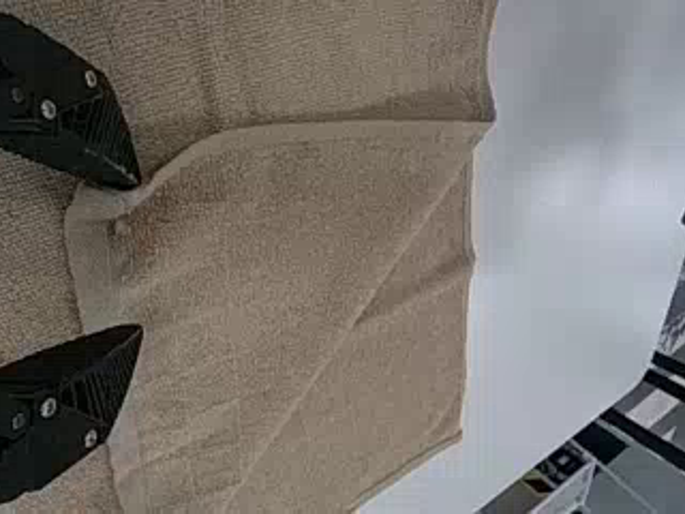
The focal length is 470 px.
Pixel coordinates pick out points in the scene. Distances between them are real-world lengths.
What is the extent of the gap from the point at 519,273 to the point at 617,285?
198mm

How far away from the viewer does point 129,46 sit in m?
0.188

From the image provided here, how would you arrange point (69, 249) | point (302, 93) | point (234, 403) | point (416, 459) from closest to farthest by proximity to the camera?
point (69, 249)
point (302, 93)
point (234, 403)
point (416, 459)

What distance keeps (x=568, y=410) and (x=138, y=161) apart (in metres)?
0.598

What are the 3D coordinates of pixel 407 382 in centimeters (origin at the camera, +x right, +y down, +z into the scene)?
(5.2, 10.2, 38.4)

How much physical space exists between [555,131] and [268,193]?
26.0 cm

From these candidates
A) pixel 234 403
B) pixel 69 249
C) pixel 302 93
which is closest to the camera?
pixel 69 249

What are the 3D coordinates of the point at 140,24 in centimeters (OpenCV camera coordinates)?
(-8.5, -9.7, 18.7)

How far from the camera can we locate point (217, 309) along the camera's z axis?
0.254 m

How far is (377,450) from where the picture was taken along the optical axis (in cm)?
39.3

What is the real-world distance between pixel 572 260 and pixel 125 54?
0.435 metres

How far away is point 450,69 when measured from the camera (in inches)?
11.52

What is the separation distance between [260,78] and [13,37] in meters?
0.114

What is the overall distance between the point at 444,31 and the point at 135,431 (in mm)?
292

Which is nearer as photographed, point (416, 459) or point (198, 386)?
point (198, 386)

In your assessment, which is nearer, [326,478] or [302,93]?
[302,93]

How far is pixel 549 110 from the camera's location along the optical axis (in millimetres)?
371

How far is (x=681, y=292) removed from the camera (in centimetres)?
336.6

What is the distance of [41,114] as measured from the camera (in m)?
0.138

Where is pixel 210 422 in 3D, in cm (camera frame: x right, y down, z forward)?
(-8.1, 10.2, 27.9)

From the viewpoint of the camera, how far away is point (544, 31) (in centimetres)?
33.8

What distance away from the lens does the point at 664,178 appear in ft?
1.705
